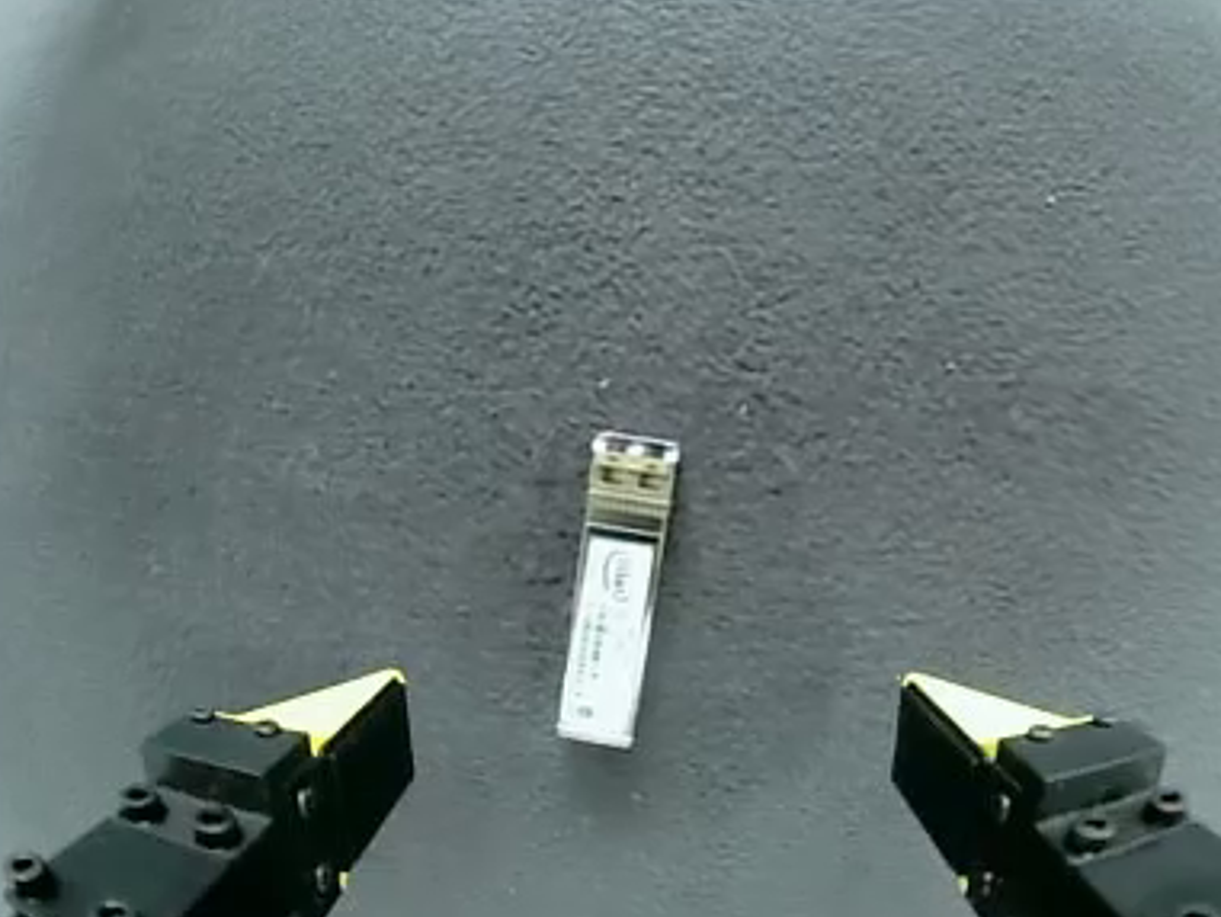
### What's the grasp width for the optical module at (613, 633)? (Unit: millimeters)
14 millimeters

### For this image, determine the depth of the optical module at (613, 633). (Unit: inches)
4.4 inches

